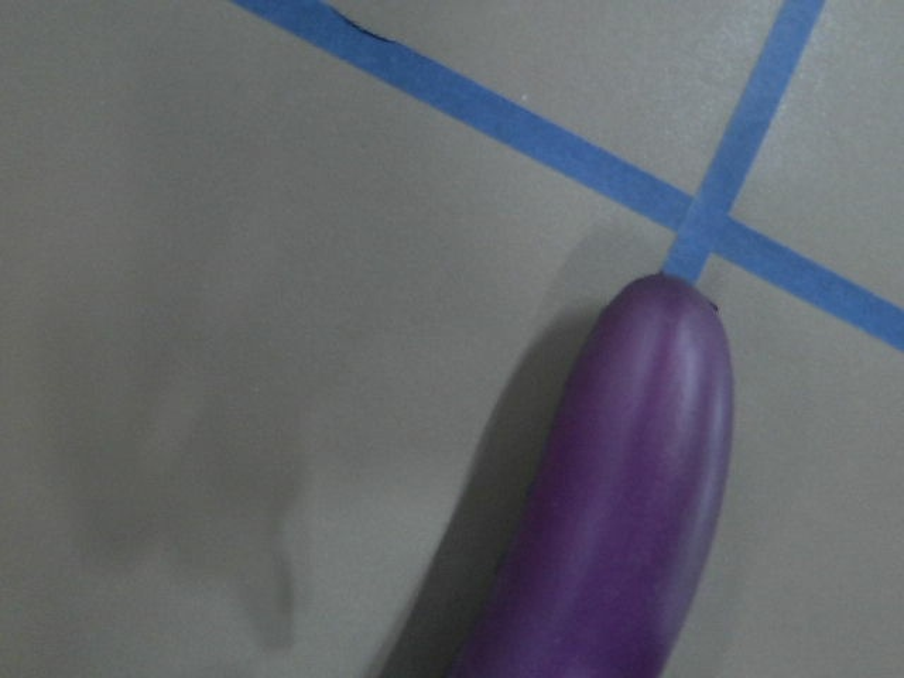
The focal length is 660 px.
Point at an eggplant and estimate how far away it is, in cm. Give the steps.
Pixel: (598, 575)
Opposite edges: (539, 467), (710, 537)
Apparent size = sqrt((710 - 539)^2 + (537 - 467)^2) = 185 px
True size: about 4.0 cm
Depth = focal length * true size / apparent size = 660 * 4.0 / 185 = 14.3 cm
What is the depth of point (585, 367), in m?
0.147
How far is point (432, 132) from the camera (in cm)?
15.7
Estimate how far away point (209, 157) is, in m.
0.153
